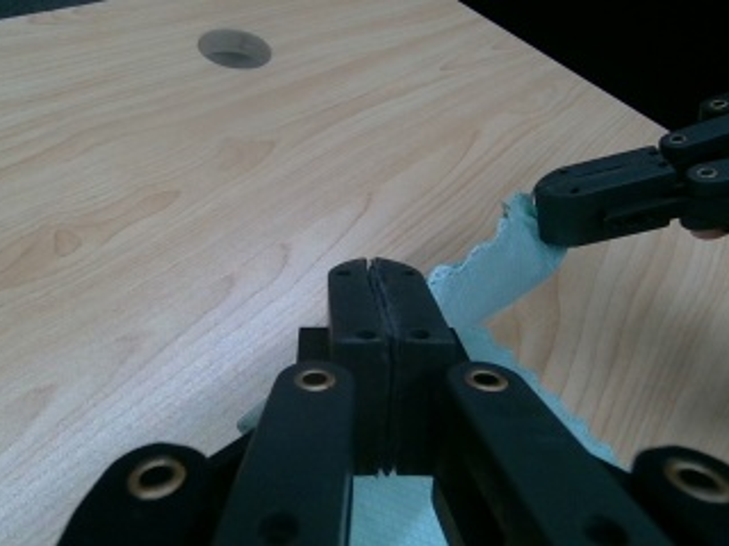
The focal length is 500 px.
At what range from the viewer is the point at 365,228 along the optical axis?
0.26 m

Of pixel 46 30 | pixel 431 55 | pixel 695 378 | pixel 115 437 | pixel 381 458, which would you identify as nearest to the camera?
pixel 381 458

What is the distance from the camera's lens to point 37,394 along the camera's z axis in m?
0.17

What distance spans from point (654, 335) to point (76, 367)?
277mm

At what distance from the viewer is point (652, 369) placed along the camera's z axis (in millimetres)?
257

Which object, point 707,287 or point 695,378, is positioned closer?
point 695,378

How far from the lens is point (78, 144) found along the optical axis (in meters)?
0.24

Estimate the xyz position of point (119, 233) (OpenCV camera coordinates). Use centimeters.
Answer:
(-11.2, -1.8, 21.7)

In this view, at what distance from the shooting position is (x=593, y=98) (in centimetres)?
42.5

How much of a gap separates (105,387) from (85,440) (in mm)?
20

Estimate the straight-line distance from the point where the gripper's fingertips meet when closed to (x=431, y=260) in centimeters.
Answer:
15.2

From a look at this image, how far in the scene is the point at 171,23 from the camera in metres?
0.33

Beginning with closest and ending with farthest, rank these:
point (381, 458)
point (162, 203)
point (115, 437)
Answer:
point (381, 458)
point (115, 437)
point (162, 203)

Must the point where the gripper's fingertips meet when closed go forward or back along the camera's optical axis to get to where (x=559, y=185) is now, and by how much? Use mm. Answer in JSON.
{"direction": "forward", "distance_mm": 59}

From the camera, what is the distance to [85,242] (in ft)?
0.69

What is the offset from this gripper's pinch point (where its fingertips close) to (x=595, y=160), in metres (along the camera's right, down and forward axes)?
(0.080, -0.047, 0.064)

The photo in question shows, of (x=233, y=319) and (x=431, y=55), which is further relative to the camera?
(x=431, y=55)

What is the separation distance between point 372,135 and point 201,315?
16.8 centimetres

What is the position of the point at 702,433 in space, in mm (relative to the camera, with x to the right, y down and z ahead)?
(155, 74, 241)

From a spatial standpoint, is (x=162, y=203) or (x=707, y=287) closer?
(x=162, y=203)

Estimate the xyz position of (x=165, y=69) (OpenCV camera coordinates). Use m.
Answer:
(-0.125, -0.128, 0.298)

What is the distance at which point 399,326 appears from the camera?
8.4 centimetres

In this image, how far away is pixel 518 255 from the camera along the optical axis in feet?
0.59

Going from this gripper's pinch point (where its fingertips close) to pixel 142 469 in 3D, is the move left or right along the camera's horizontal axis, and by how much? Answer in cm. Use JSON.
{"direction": "left", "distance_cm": 2.6}

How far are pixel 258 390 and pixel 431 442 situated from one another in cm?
12.5

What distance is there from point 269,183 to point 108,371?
12.9 centimetres
